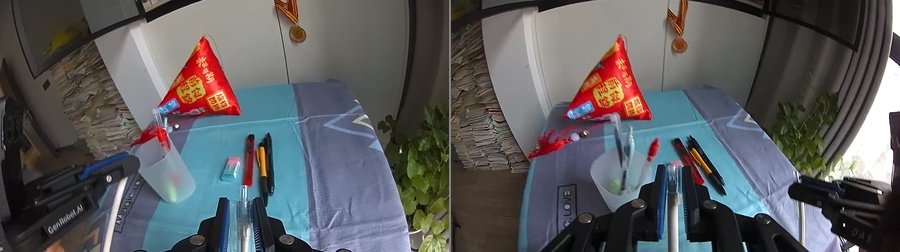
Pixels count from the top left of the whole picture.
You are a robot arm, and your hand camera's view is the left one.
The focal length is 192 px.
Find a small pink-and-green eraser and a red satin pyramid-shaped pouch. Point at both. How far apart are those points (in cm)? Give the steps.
Small pink-and-green eraser: pixel (231, 170), depth ~ 31.8 cm
Red satin pyramid-shaped pouch: pixel (201, 87), depth ~ 40.6 cm
Difference in the image plane ~ 18.9 cm
Depth difference = 40.6 - 31.8 = 8.8 cm
Total distance = sqrt(difference in the image plane**2 + depth difference**2) = sqrt(18.9**2 + 8.8**2) = 20.8 cm
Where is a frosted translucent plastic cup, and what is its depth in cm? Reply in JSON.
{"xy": [165, 171], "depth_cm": 25.9}
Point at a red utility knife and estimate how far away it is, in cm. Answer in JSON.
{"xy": [248, 162], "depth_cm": 33.0}
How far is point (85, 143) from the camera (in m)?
1.40
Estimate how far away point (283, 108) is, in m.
0.42
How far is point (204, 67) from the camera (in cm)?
39.6
